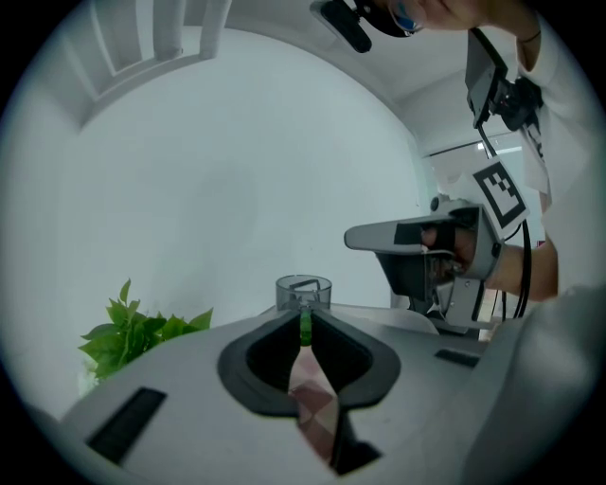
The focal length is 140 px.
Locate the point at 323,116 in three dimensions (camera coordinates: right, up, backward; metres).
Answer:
(0.110, 0.636, -0.585)

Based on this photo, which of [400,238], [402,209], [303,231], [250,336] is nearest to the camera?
[250,336]

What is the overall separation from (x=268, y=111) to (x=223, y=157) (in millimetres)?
289

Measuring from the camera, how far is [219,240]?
14.86 inches

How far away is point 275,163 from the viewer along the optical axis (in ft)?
1.522

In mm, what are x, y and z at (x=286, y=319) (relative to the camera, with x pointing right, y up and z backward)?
(-10, -51, -87)

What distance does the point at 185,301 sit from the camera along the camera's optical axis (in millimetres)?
321

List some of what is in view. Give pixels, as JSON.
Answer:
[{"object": "cup", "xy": [303, 291]}]

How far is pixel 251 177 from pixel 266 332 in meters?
0.460

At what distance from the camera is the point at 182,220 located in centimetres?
32.8

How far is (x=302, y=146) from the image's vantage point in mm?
520

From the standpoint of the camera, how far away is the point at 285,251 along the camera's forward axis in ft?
1.560

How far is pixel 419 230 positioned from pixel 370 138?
1.015 meters

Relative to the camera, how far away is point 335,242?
0.581 metres

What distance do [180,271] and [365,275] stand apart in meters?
0.741

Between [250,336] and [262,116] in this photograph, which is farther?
[262,116]

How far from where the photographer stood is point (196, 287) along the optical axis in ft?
1.117

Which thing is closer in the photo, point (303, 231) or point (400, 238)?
point (400, 238)
